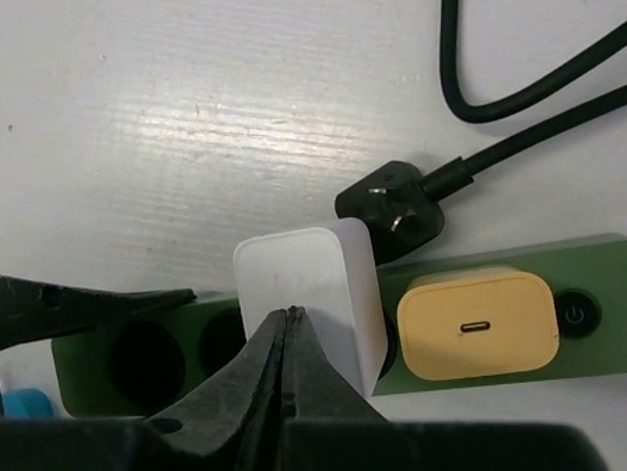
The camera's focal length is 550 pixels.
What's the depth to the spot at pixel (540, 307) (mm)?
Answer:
149 mm
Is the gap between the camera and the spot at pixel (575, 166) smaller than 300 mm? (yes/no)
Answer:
Yes
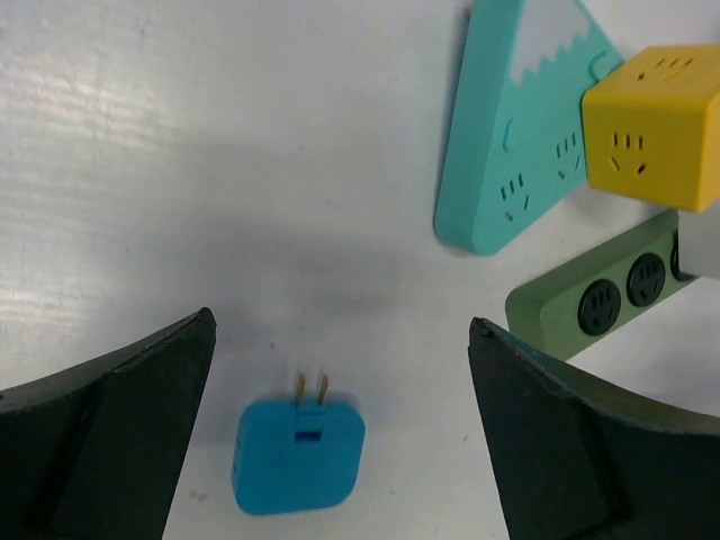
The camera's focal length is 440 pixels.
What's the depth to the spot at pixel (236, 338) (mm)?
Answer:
214 mm
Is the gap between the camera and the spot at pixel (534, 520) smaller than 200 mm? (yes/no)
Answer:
Yes
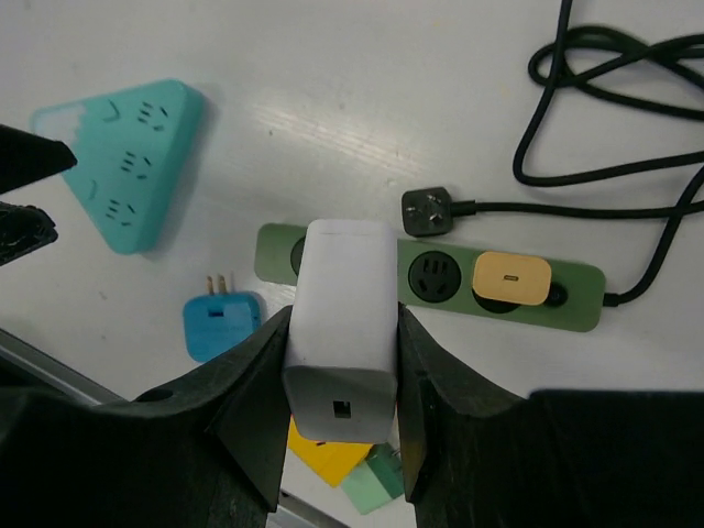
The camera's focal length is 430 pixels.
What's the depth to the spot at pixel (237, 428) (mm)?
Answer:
75 mm
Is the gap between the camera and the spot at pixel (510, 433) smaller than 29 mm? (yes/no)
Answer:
No
